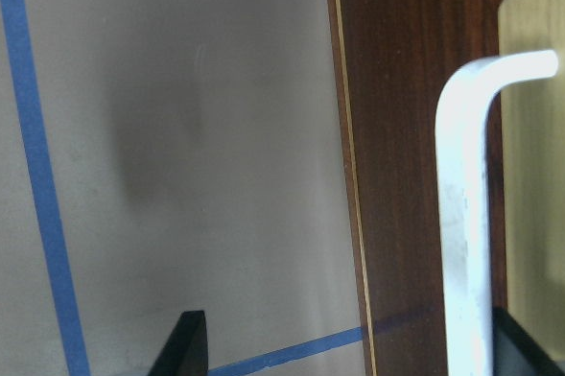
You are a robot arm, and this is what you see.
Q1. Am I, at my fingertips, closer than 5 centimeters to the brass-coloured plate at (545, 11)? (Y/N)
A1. N

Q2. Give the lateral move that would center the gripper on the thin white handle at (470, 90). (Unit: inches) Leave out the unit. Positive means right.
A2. 1.3

